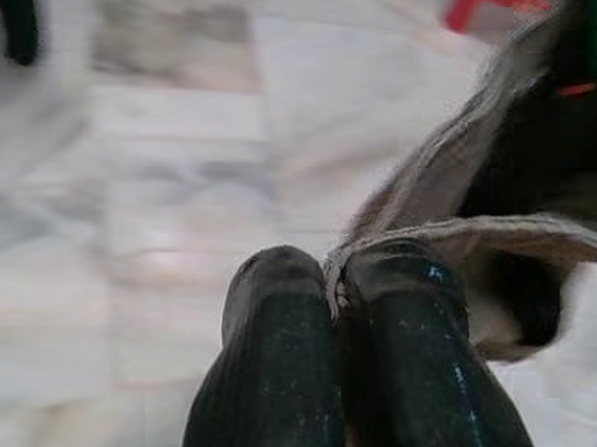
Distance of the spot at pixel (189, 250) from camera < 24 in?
no
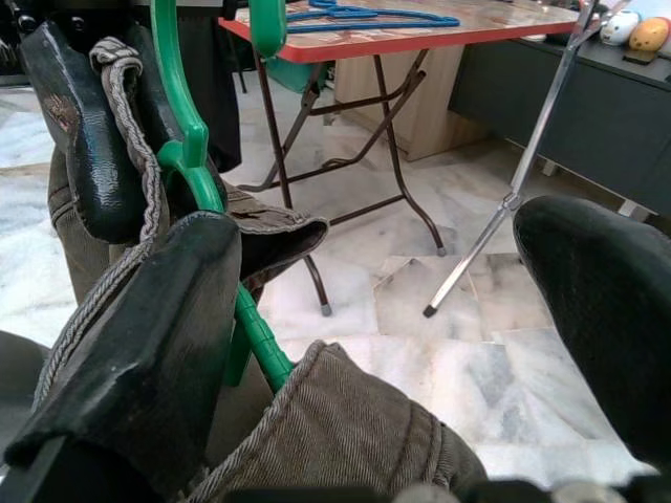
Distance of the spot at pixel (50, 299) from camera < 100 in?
yes
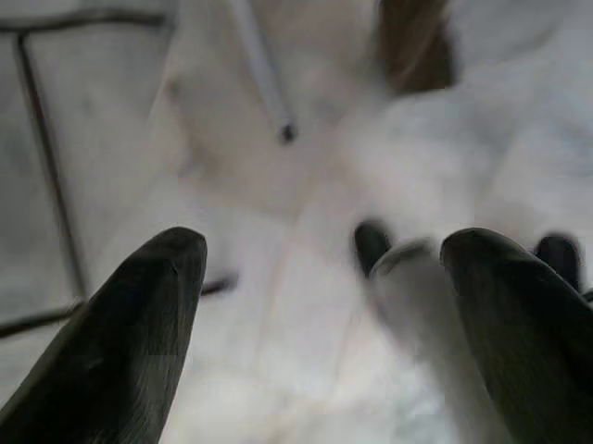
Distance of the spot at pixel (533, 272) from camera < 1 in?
no
